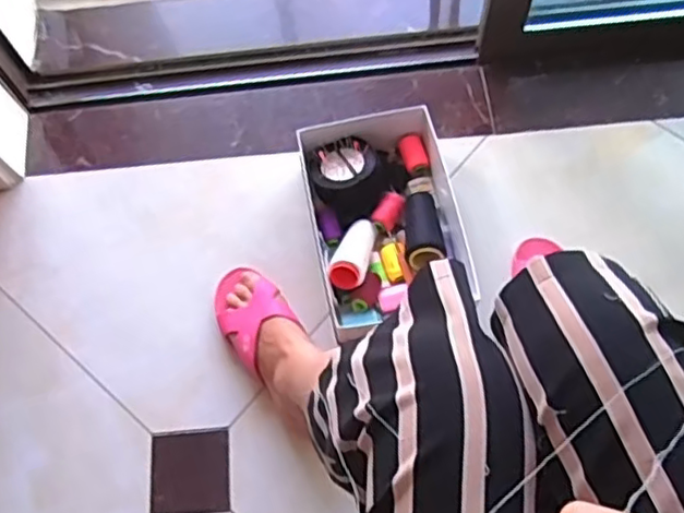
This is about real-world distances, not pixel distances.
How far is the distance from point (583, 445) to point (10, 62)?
1.00m

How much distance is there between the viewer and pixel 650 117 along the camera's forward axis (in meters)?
1.03

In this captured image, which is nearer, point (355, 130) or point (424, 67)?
point (355, 130)

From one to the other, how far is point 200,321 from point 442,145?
1.435 ft

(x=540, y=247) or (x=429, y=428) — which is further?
(x=540, y=247)

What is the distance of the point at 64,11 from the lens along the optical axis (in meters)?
1.14

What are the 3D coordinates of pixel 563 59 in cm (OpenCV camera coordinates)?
(34.6, -30.8, 108.0)

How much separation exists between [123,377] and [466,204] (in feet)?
1.76

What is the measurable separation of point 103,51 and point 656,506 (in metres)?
1.04

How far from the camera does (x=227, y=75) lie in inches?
43.30

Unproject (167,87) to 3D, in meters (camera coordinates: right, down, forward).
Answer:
(-0.277, -0.267, 1.100)

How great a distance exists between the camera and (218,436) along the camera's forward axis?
87.9 centimetres

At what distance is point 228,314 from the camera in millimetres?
906

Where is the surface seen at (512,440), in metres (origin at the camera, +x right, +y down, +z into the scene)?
(0.098, 0.106, 0.398)

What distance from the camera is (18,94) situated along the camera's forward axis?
105.7 centimetres

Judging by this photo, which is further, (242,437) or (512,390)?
(242,437)

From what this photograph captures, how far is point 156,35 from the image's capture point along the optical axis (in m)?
1.12

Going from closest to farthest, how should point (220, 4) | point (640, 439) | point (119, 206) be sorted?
point (640, 439), point (119, 206), point (220, 4)

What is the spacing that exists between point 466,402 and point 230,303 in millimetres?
568

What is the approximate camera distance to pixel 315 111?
105.2 cm

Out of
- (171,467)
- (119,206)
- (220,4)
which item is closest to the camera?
(171,467)

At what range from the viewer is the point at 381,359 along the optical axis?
1.444 feet

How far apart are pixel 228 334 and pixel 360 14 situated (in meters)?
0.60
